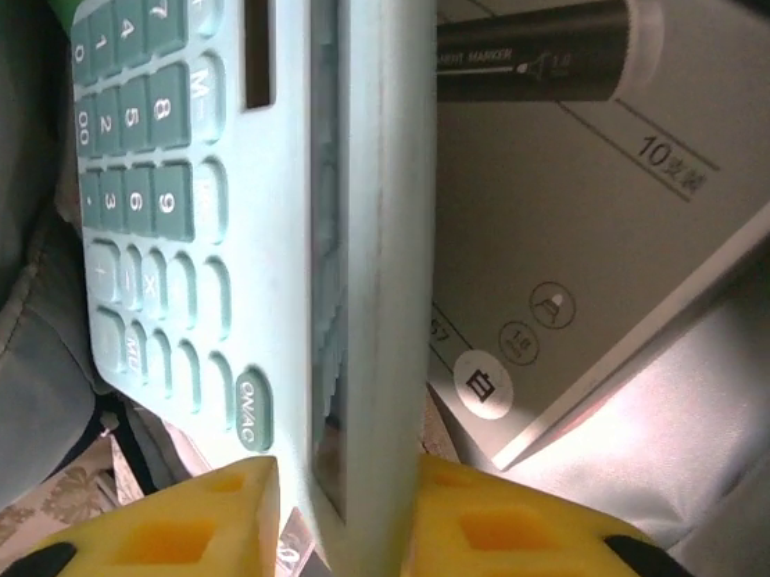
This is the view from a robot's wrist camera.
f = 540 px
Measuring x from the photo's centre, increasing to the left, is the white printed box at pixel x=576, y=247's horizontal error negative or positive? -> negative
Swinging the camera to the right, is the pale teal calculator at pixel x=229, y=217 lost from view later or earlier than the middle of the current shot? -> earlier
